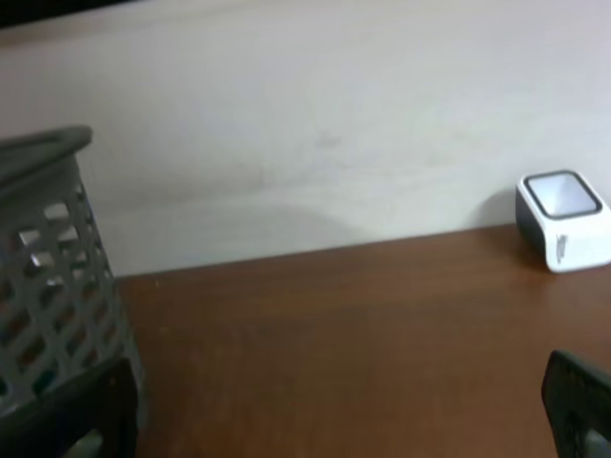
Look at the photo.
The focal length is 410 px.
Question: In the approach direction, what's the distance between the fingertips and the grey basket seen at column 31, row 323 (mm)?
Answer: 141

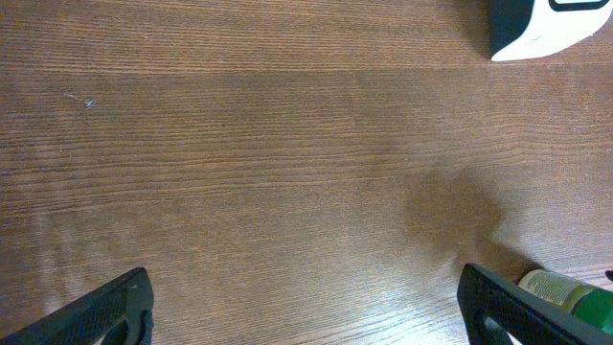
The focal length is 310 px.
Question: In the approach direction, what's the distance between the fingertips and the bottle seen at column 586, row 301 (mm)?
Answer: 127

